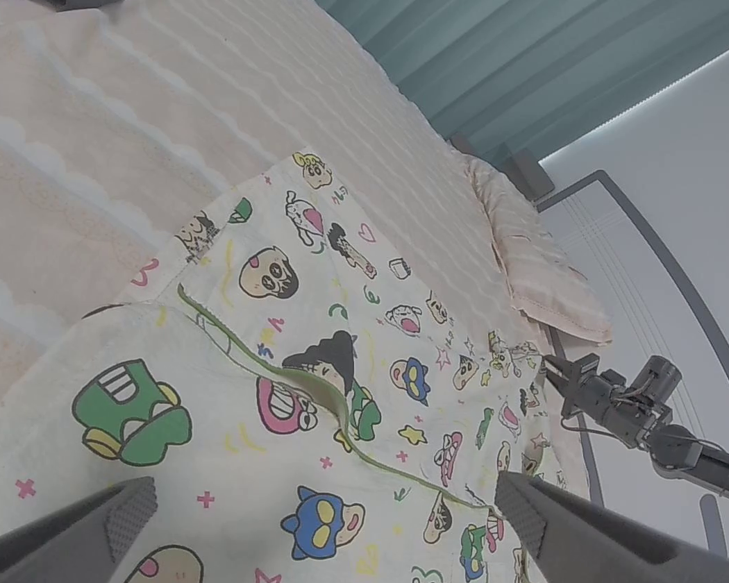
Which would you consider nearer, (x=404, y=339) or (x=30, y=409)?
(x=30, y=409)

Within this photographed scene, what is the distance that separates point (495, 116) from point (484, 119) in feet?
0.171

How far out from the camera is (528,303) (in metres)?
0.830

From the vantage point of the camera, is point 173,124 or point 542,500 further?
point 173,124

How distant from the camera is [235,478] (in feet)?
0.491

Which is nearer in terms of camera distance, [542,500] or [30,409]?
[542,500]

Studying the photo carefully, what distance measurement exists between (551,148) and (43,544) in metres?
1.937

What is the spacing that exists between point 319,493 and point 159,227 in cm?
17.2

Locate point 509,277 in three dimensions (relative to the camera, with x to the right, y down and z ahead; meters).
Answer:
(0.344, -0.033, 0.829)

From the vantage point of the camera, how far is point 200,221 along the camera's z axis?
0.204 metres

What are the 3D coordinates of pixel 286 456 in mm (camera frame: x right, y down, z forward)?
(-40, 87, 176)

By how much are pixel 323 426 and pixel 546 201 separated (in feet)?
4.843

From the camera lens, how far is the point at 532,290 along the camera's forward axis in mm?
827

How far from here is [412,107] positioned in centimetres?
108.1

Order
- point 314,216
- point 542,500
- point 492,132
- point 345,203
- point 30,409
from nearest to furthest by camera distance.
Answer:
point 542,500
point 30,409
point 314,216
point 345,203
point 492,132

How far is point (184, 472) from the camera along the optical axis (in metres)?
0.133

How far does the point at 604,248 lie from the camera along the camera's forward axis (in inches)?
42.95

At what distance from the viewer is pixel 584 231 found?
117.8 centimetres

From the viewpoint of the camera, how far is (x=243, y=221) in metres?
0.230

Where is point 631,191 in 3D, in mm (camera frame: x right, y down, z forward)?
(984, -370, 1147)

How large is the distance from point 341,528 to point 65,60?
346 mm

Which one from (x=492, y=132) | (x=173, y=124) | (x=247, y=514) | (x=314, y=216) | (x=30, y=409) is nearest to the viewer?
(x=30, y=409)

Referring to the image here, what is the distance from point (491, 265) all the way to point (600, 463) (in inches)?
22.52
